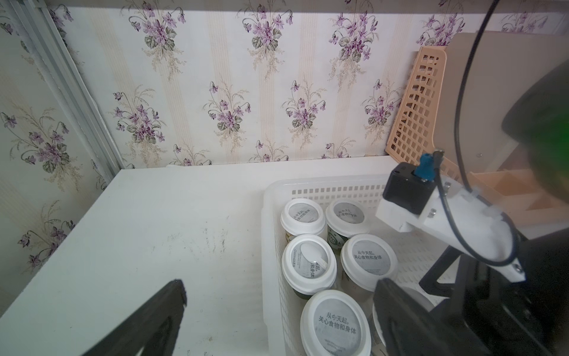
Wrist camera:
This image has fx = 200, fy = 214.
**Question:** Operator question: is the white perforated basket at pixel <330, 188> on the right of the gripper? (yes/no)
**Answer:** yes

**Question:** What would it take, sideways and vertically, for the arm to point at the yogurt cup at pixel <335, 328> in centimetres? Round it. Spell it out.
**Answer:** right six centimetres, down fourteen centimetres

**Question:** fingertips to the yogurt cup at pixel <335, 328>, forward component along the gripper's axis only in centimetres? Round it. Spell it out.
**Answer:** six centimetres

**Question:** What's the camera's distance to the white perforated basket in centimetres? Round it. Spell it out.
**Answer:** thirty-six centimetres

